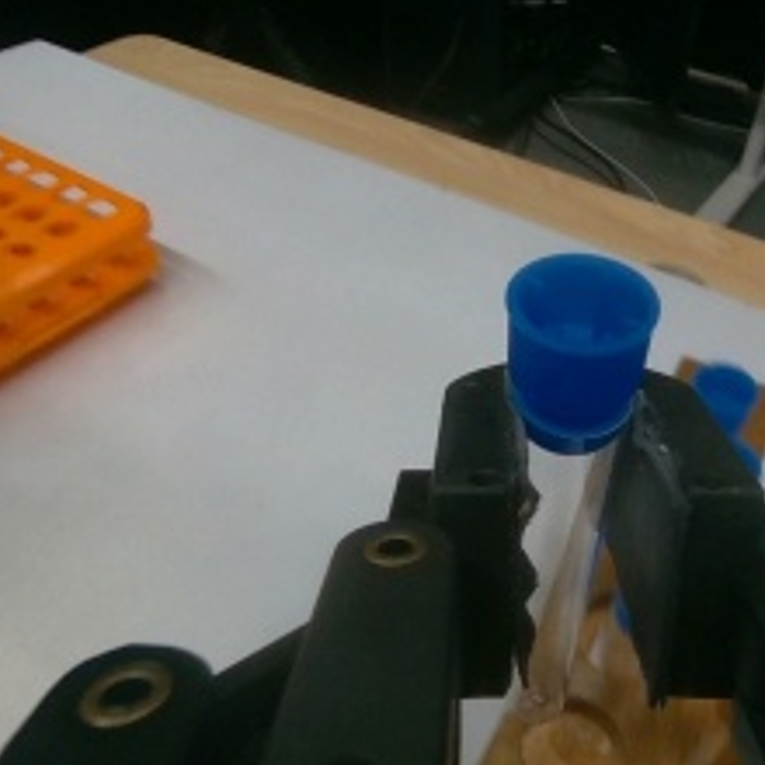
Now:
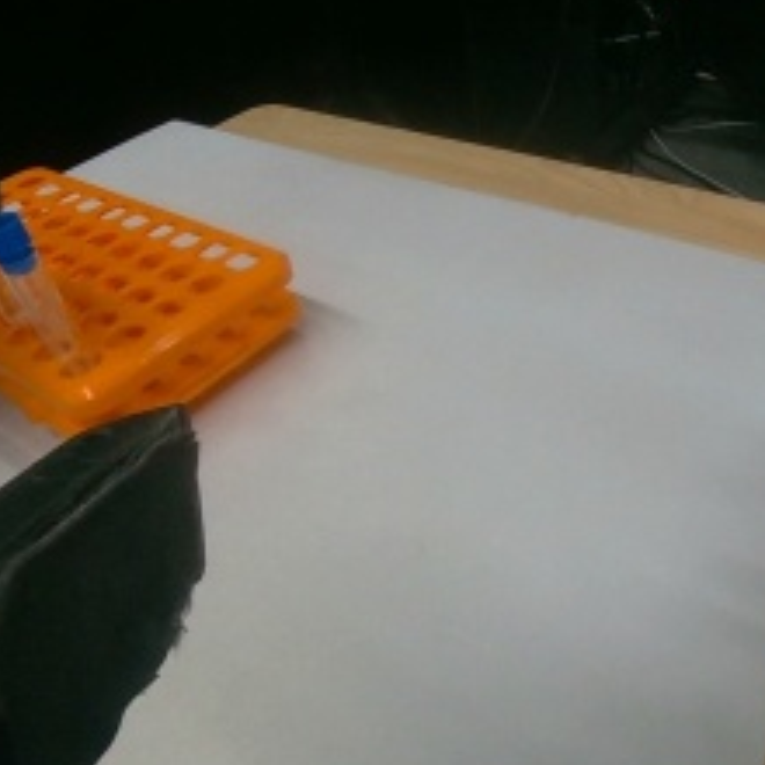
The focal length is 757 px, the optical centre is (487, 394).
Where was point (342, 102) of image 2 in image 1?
[235, 32]
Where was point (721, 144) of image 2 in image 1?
[616, 119]
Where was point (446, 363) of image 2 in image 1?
[303, 326]
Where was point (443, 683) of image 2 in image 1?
[268, 628]
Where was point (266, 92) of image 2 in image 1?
[148, 16]
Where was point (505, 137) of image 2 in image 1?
[404, 89]
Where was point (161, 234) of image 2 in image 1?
[16, 169]
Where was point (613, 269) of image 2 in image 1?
[473, 247]
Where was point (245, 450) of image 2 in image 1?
[92, 399]
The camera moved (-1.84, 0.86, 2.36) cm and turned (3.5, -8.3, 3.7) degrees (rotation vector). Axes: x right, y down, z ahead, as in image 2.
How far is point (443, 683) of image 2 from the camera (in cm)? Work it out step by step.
Match in image 1: (268, 628)
Lens distortion: small
With the camera's turn undone = (268, 628) rotated by (-3.5, 8.3, -3.7) degrees = (396, 682)
Parallax in x = 396 - 443 = -47 px
Pixels from centre = 396 - 487 = -91 px
Depth = (focal length * move right - pixels from centre * move ahead) / parallax = (757 * (-1.84) - (-91) * 2.36) / (-47) = (-1392.88 - (-214.76)) / (-47) = -1178.12 / (-47) = 25.1 cm
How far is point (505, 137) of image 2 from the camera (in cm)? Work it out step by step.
Match in image 1: (404, 89)
Lens distortion: small
With the camera's turn undone = (404, 89) rotated by (-3.5, 8.3, -3.7) degrees = (497, 146)
Parallax in y = 146 - 137 = 9 px, too small to triangulate
Depth ≈ 161.6 cm
